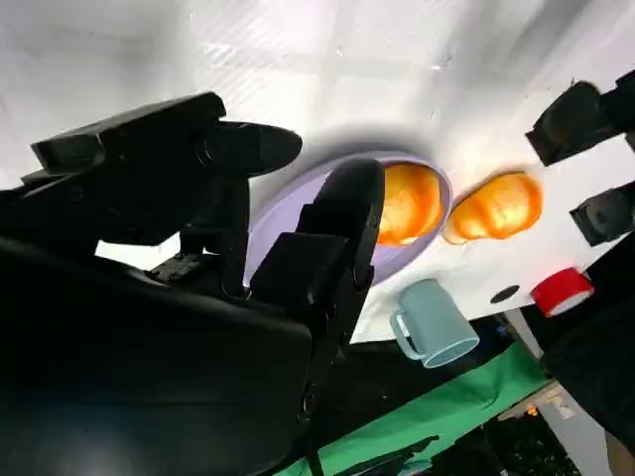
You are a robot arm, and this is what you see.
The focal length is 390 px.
<question>Guess how far the red tape roll seen at (561, 290) is from the lens. Give it in m. Just the number.</question>
<answer>0.678</answer>
<question>Looking at the picture, what's the actual width of the red tape roll seen at (561, 290) (m)? Just the number.</question>
<answer>0.097</answer>
<question>Please estimate how far the red tape roll seen at (561, 290) lies from the plate seen at (289, 212). Give it in m. Just the number.</question>
<answer>0.583</answer>
<question>Tell me the distance from the viewpoint to the plate seen at (289, 212). Give it in m. Just the number.</question>
<answer>0.324</answer>
